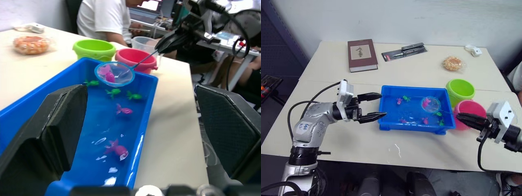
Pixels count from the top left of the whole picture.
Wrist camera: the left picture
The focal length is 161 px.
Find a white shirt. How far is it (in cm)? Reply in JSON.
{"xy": [105, 17], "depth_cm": 89.7}
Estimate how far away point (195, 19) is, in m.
0.301
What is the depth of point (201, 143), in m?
0.342
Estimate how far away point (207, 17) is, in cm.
29.3
